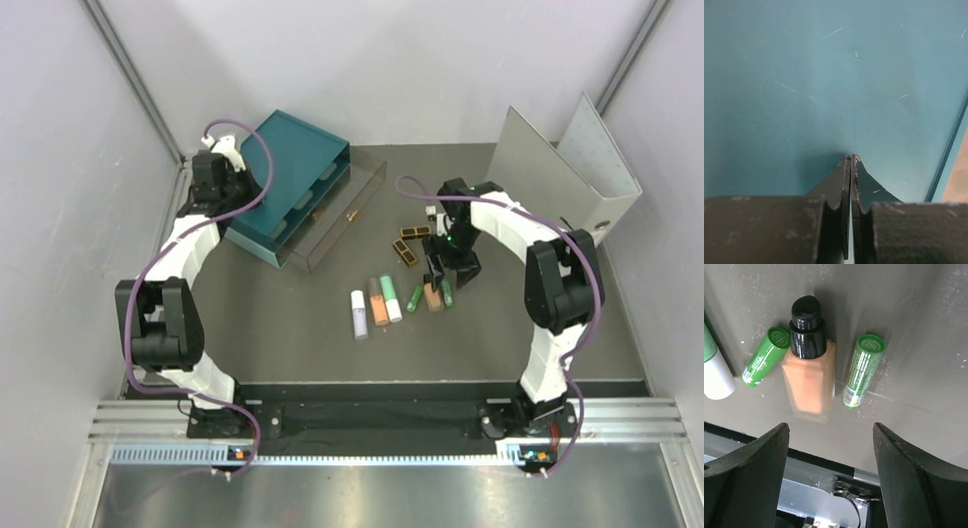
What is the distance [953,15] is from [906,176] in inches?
6.34

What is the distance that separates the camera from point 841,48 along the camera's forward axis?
6.44 inches

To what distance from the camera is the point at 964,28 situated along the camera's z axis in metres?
0.199

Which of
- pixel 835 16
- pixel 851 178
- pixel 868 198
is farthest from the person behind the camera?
pixel 835 16

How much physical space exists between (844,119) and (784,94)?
4.5 cm

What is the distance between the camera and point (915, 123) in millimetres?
172

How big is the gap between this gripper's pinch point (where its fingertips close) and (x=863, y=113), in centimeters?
3.7

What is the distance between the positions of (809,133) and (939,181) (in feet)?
0.366

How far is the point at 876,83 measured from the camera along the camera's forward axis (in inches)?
6.59

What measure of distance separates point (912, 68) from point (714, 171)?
16.4 centimetres

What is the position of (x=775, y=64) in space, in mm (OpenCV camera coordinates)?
(-41, -46, 149)

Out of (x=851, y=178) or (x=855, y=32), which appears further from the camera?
(x=855, y=32)

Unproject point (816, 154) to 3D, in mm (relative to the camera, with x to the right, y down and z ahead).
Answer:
(-13, 15, 148)

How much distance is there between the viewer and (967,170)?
36.2cm

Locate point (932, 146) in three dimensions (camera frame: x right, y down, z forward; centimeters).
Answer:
(8.1, 1.2, 17.4)

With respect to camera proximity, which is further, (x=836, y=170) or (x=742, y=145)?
(x=742, y=145)

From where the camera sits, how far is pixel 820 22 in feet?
0.530

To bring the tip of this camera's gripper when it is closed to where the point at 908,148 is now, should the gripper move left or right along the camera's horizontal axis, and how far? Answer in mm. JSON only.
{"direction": "right", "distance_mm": 47}

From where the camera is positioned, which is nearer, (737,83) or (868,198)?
(868,198)

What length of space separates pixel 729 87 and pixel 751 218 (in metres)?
0.127

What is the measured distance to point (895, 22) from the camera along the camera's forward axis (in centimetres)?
17.9

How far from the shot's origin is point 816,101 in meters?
0.153

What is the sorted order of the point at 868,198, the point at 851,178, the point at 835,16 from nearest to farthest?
the point at 868,198
the point at 851,178
the point at 835,16

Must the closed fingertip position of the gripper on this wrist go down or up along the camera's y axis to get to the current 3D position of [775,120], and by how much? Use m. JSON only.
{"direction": "up", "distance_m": 0.027}

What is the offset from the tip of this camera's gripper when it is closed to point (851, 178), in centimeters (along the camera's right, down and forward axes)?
(-0.3, 0.3, -4.3)

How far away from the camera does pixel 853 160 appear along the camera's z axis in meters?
0.137

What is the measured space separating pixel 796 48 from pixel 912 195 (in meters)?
0.139
